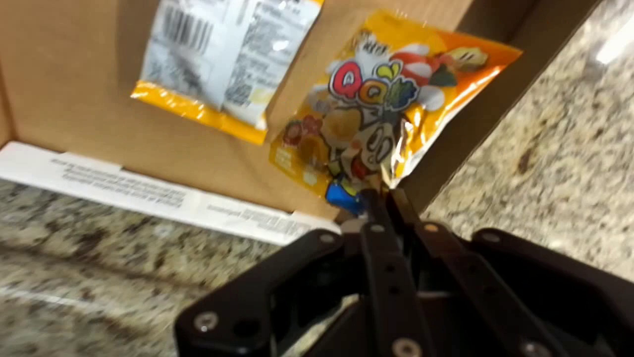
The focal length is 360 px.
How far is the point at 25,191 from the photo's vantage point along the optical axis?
298 mm

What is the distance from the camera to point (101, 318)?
0.820 ft

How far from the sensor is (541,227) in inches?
13.61

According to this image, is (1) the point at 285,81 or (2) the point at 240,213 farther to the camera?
(2) the point at 240,213

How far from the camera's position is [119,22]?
0.723 feet

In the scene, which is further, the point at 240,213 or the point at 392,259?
the point at 240,213

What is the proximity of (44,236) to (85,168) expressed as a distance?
6.0 centimetres

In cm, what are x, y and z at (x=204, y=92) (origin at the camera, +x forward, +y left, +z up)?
(22.7, 7.2, 5.4)

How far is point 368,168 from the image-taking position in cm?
16.5

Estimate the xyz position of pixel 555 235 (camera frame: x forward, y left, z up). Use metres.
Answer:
(0.354, -0.230, -0.055)

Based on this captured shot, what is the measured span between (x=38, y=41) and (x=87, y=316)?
0.597ft

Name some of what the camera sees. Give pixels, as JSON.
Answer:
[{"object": "orange packet", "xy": [382, 101]}]

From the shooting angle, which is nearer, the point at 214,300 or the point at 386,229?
the point at 214,300

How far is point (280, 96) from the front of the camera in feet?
0.829

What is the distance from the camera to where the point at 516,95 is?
20.9 cm

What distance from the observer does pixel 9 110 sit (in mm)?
261

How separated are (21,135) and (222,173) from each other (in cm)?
15.1

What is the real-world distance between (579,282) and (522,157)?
21.6cm
